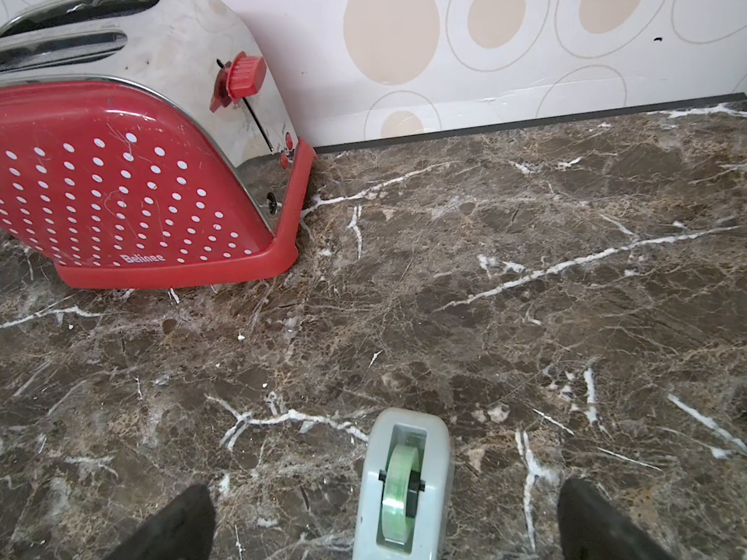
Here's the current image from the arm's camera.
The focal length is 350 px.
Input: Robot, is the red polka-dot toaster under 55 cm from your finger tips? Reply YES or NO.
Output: YES
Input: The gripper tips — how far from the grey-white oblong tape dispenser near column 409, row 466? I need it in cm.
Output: 12.9
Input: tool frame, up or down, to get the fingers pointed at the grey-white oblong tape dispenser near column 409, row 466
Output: down
